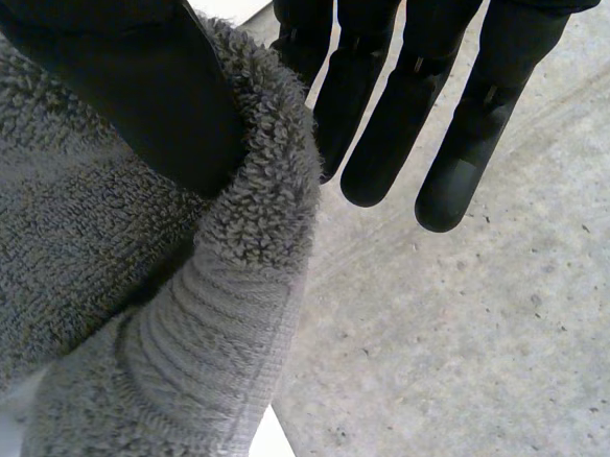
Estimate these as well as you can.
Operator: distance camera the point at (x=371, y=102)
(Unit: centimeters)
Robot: 72 cm.
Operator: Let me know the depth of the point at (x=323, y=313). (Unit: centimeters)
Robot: 64 cm.
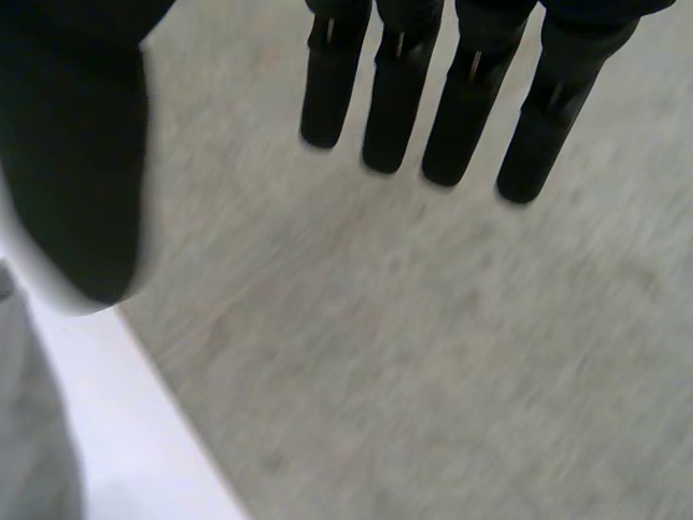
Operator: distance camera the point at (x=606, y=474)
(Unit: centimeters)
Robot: 55 cm.
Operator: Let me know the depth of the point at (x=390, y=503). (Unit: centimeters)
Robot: 59 cm.
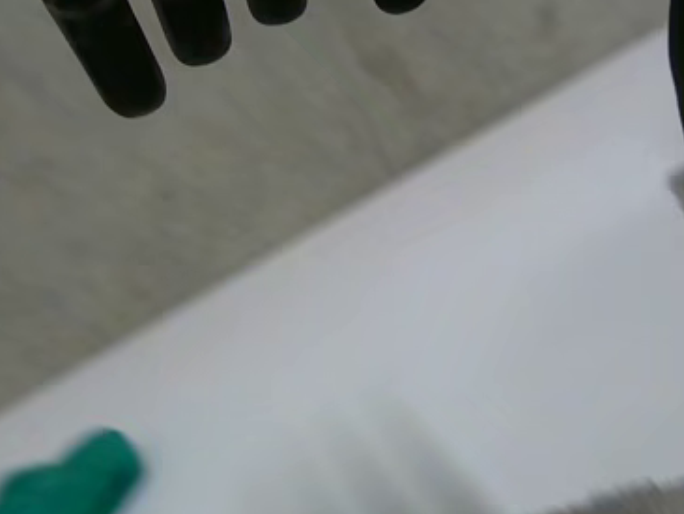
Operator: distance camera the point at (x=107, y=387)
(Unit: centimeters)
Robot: 60 cm.
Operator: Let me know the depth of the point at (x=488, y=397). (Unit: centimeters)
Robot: 36 cm.
